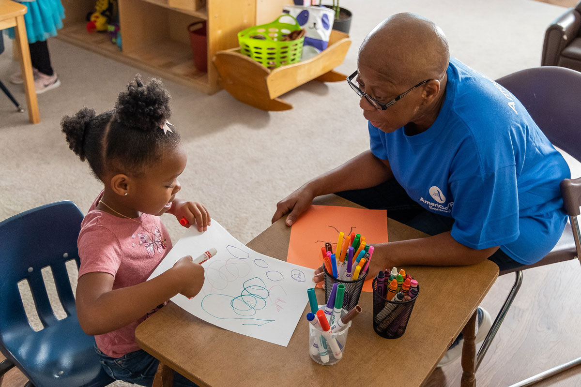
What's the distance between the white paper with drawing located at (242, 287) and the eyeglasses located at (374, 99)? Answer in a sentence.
I get 48cm.
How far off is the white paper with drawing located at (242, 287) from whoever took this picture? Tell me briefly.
About 159cm from the camera.
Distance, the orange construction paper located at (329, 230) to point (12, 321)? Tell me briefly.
Estimated: 71cm.
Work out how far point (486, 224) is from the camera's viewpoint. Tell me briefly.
Estimated at 162cm.
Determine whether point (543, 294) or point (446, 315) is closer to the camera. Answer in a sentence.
Pretty sure it's point (446, 315).
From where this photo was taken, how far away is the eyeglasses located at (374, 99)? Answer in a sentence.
The eyeglasses located at (374, 99) sit about 166cm away.
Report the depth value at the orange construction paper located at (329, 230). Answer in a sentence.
I'd estimate 175cm.
